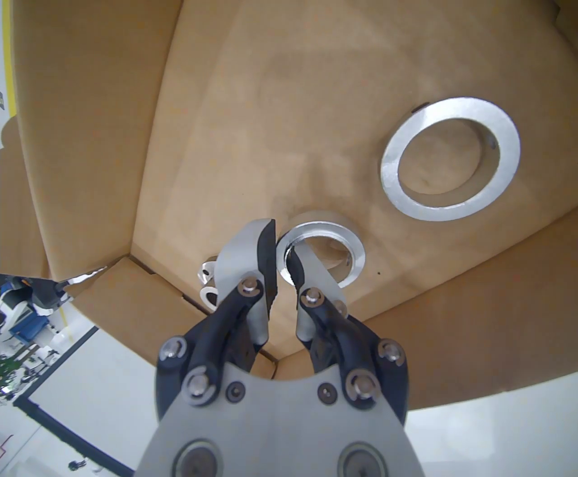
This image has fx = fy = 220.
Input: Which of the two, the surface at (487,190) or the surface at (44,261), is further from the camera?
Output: The surface at (44,261)
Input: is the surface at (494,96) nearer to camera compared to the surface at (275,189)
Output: Yes
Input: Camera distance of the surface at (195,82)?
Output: Around 112 millimetres
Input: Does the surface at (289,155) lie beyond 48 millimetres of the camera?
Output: Yes
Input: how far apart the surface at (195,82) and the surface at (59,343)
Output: Around 6605 millimetres
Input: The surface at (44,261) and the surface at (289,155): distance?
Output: Around 228 millimetres
